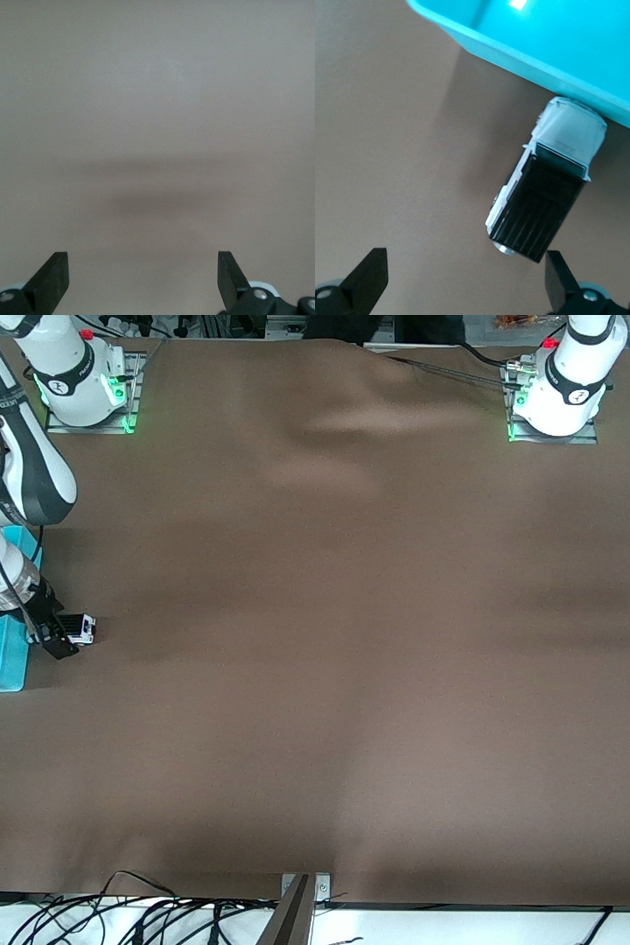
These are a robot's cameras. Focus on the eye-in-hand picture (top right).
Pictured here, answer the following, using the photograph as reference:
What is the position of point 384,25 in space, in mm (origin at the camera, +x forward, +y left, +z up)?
(240, 77, 116)

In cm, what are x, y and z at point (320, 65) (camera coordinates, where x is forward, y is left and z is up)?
(25.3, 14.0, 8.5)

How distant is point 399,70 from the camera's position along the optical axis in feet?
0.80

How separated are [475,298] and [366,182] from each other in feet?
0.50

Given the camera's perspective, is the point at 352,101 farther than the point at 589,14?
Yes

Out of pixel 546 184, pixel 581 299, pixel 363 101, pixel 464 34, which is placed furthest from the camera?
pixel 363 101

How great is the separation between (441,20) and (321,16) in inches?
6.76

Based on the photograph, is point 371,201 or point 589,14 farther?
point 371,201

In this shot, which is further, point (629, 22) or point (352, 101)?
point (352, 101)

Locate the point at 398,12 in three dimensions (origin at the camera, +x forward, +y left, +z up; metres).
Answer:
(0.237, 0.065, 0.127)

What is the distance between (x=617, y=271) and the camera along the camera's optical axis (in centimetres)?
23.6

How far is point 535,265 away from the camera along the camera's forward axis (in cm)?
24.6

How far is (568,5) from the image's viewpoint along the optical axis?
21.6 cm

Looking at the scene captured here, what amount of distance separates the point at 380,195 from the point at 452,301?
12.5 centimetres

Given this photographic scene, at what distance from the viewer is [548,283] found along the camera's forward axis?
0.452 feet

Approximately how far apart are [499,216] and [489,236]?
0.66 inches

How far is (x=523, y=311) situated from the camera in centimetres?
25.3

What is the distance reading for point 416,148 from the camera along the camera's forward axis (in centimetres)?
24.9

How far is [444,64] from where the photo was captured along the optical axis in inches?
9.32

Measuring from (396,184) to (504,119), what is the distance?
11.7cm

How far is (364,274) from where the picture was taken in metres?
0.12

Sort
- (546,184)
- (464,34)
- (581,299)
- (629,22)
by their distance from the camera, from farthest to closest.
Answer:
(629,22) > (546,184) > (464,34) > (581,299)

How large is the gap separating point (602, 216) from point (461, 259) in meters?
0.14
